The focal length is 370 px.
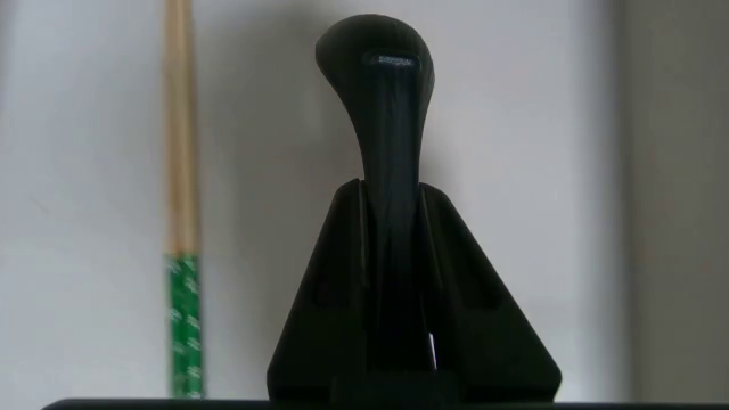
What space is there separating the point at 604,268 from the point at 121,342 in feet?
0.849

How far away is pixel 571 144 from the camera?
0.691 ft

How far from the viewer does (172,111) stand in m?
0.201

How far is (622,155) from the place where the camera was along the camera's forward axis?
0.665ft

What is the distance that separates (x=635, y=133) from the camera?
19.7cm

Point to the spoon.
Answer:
(382, 103)

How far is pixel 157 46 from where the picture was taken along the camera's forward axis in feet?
0.656

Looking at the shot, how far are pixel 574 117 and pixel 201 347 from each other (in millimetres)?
234

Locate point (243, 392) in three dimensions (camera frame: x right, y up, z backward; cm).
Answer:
(-5.9, -9.6, -19.0)

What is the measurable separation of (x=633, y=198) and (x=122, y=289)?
0.271m

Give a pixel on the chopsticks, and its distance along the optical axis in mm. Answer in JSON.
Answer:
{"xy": [178, 228], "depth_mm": 193}

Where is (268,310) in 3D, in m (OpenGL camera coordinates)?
(-0.048, -0.056, -0.196)

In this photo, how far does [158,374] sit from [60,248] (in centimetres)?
8.0

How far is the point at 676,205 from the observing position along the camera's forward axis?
177 millimetres

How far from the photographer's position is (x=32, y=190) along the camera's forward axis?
18.8 cm

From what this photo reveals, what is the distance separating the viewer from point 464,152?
0.677 feet
